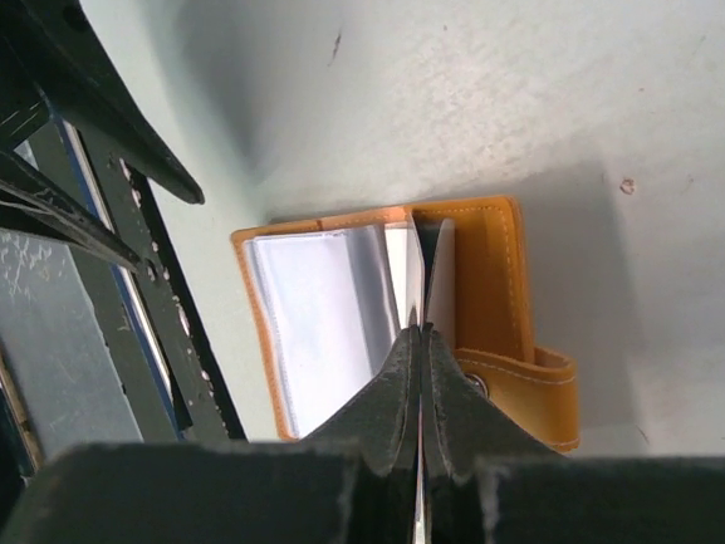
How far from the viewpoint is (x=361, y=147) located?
20.2cm

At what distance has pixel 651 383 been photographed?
0.479 feet

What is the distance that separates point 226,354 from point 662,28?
258 mm

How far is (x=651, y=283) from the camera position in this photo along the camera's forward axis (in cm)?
14.0

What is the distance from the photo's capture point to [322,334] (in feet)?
0.73

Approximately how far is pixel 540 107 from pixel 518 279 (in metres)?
0.05

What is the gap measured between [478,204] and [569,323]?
46mm

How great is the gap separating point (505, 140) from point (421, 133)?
0.03 m

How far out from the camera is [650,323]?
0.14 m

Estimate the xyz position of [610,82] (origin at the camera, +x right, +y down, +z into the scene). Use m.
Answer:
(0.065, -0.050, 0.135)

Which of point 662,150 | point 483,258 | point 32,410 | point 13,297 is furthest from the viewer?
point 32,410

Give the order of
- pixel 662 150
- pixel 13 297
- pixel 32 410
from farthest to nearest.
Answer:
1. pixel 32 410
2. pixel 13 297
3. pixel 662 150

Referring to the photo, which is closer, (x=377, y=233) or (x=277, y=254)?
(x=377, y=233)

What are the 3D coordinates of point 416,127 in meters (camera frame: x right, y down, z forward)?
(0.019, -0.049, 0.183)

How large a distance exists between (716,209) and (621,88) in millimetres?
39

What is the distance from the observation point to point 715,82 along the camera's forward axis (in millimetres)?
119

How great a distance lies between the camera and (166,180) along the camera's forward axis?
244 mm

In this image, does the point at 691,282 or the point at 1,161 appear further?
the point at 1,161

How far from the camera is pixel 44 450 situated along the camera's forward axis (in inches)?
24.29

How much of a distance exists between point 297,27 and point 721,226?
0.16 meters

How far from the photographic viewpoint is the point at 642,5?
4.96 inches

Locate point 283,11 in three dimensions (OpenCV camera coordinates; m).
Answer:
(-0.030, -0.100, 0.213)

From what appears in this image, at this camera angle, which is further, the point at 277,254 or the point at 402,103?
the point at 277,254
